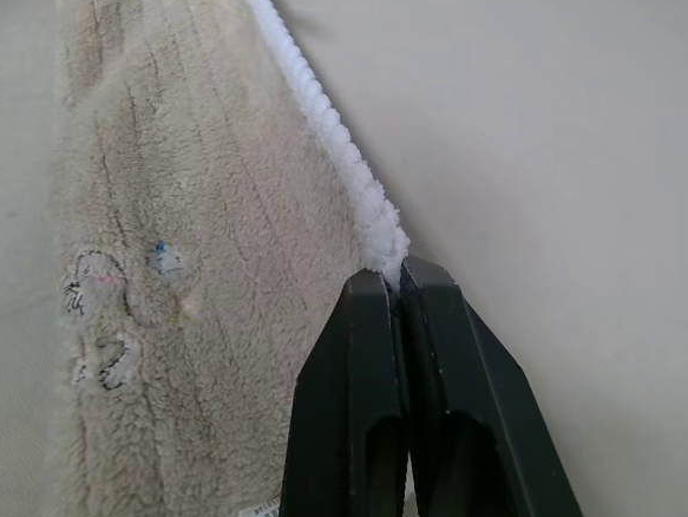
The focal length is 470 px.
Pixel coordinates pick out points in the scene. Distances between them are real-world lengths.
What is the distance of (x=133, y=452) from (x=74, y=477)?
0.043 feet

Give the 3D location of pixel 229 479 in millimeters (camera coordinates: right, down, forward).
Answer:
(-21, 40, 86)

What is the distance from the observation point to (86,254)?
0.120 m

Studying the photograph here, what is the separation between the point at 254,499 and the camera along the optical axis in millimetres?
84

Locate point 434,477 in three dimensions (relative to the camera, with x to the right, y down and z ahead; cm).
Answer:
(1.2, 3.0, 6.3)

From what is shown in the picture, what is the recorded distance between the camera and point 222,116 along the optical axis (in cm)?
13.8

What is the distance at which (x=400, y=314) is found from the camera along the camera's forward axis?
7.8 cm

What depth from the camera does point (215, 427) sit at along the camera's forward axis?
92mm

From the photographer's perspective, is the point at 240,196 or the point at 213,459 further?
the point at 240,196

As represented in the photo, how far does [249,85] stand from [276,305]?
7.6 cm

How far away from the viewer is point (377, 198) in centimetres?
9.8

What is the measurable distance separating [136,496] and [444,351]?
0.205 ft

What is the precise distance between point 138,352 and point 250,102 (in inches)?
3.15

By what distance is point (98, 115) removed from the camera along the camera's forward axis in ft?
0.473

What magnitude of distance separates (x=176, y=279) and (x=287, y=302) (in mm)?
28

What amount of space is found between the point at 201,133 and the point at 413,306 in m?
0.092

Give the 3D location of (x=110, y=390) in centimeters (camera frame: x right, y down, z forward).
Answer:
(-4.9, 2.7, 9.7)

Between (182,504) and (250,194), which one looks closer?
(182,504)

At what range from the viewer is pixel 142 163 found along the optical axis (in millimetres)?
131

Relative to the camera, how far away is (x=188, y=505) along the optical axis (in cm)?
8.3

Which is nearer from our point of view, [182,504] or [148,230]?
[182,504]
